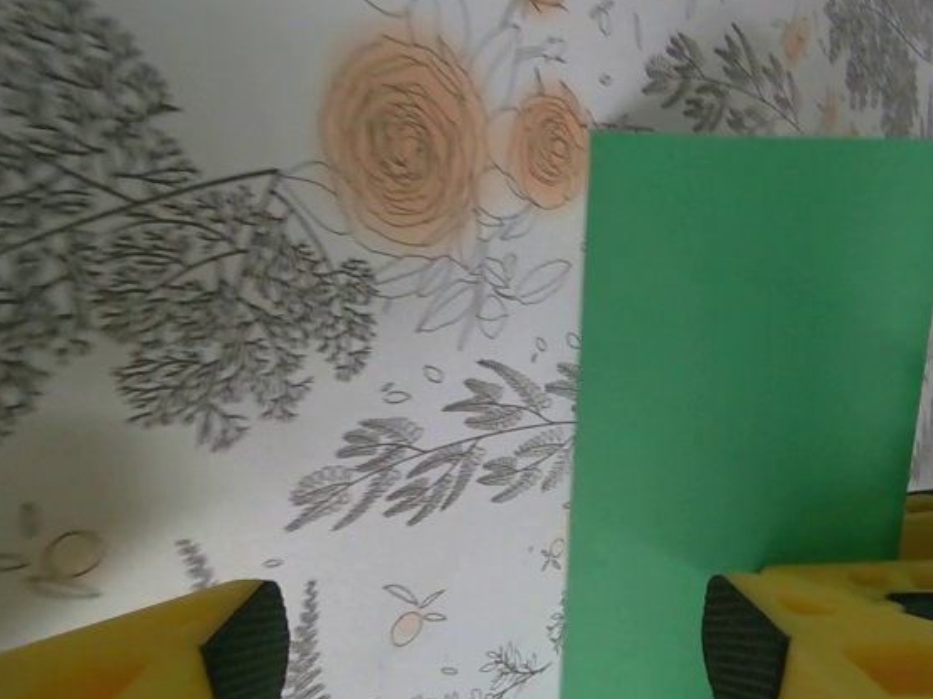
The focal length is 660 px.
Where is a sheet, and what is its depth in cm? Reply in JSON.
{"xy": [745, 348], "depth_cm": 16.6}
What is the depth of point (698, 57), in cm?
19.4
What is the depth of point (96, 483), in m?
0.098
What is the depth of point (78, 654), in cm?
7.0
